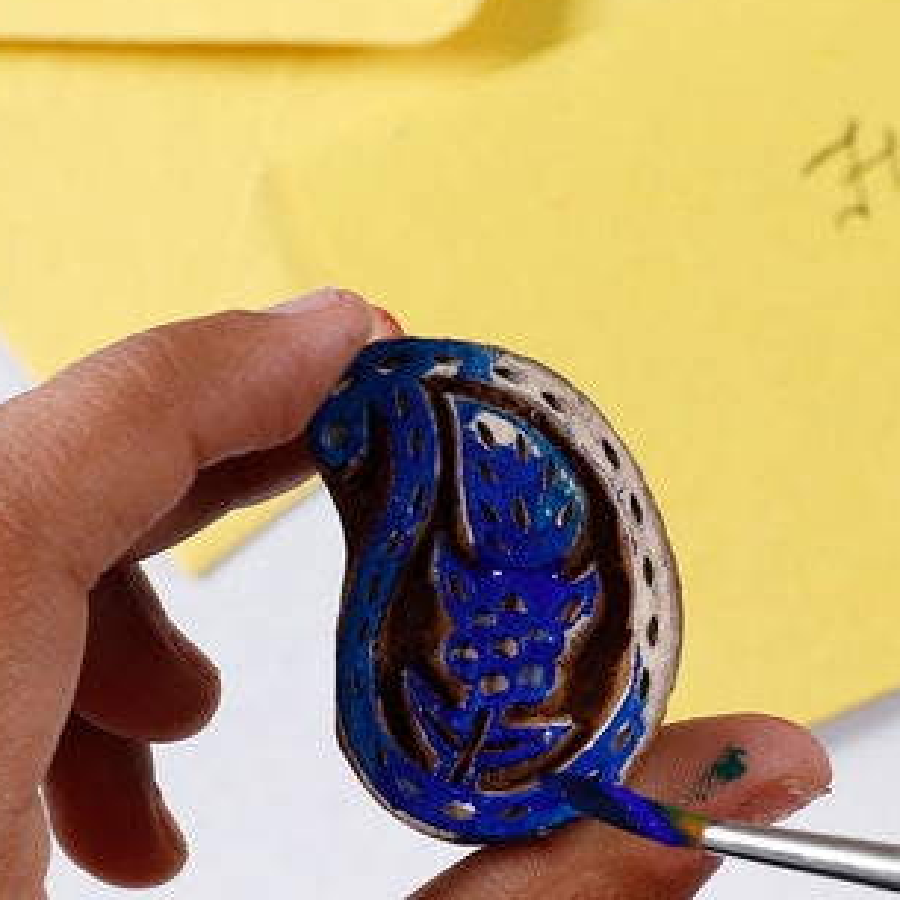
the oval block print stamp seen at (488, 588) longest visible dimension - 5.1 centimeters
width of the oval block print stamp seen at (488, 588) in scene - 3.4 centimeters
